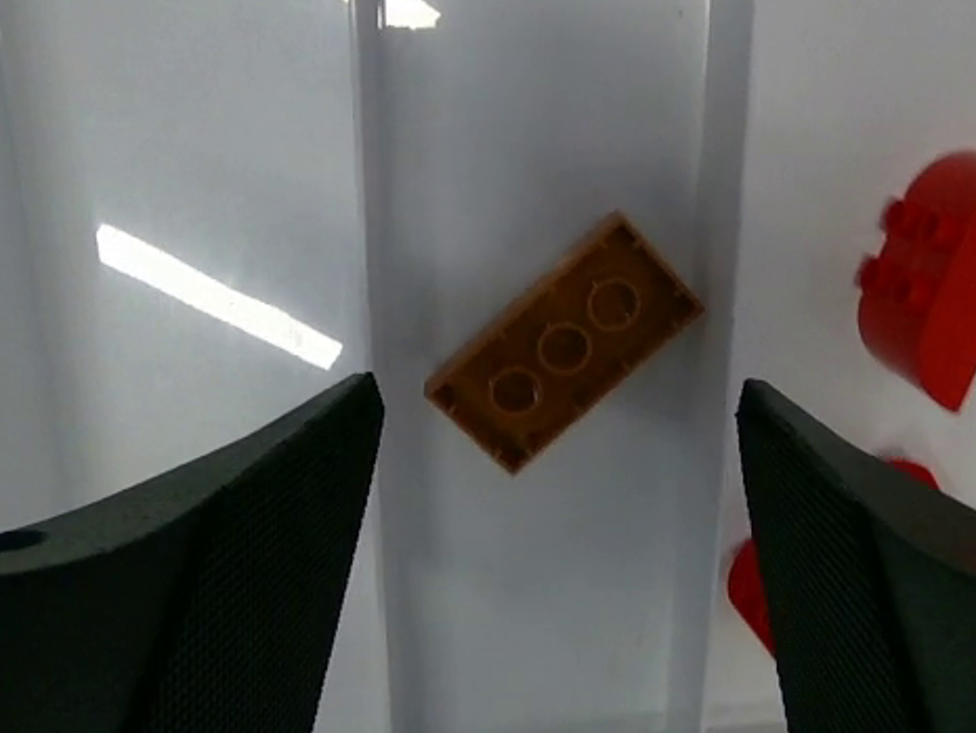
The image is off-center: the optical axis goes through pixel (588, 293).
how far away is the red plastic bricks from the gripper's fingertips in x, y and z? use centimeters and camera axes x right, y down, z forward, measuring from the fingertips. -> (8.8, -2.3, 3.7)
